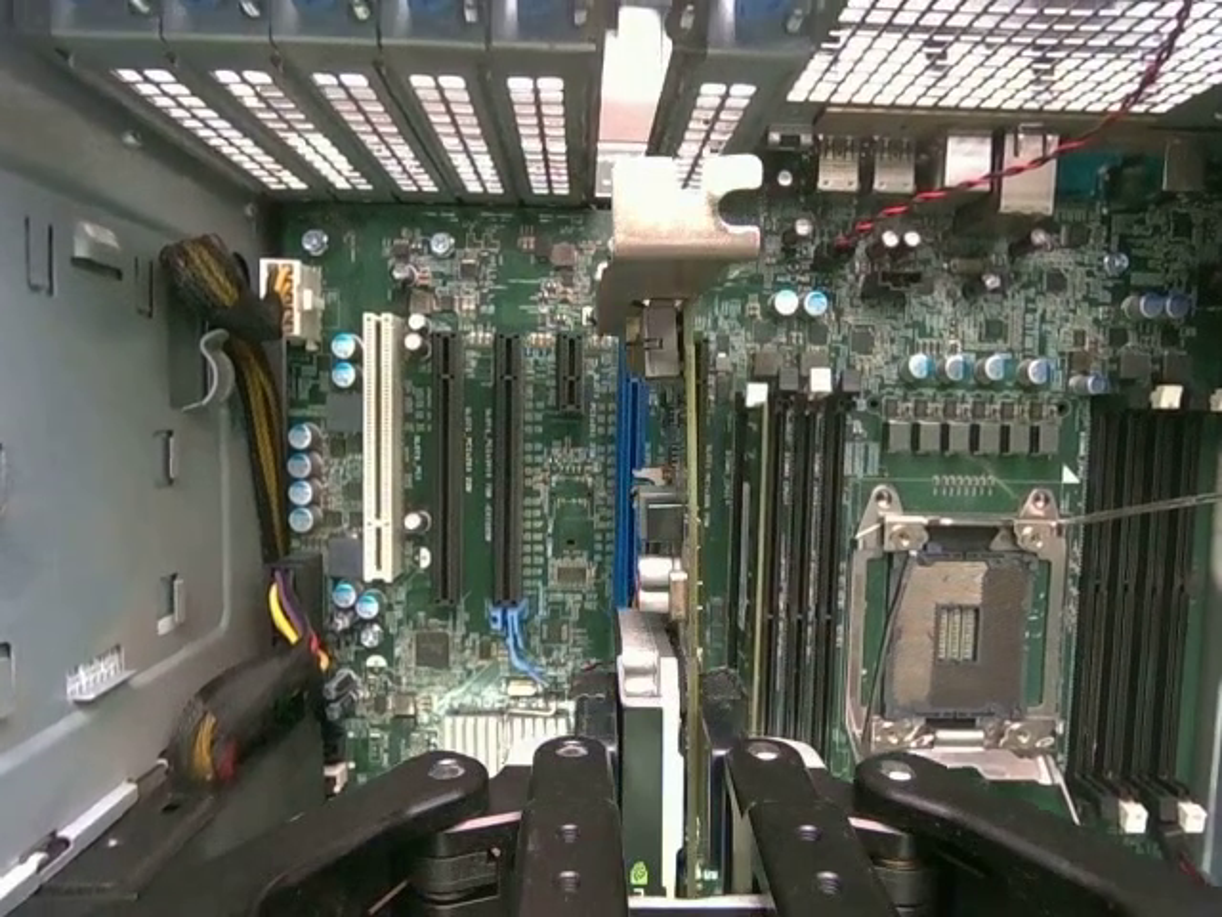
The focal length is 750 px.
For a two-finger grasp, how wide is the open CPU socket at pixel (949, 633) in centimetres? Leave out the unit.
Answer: 7.7
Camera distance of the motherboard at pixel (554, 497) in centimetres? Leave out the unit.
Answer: 25.6
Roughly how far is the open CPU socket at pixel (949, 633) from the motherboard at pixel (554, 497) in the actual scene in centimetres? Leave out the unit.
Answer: 14.7
